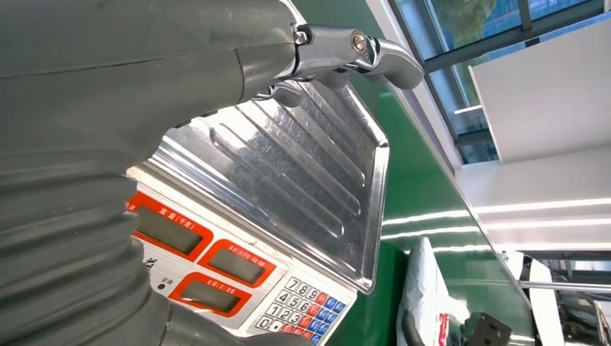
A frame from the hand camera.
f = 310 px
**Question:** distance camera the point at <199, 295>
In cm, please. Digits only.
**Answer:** 21.6

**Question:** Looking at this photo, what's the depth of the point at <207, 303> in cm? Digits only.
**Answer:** 22.2

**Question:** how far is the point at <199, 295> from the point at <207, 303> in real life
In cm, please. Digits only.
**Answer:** 1.1

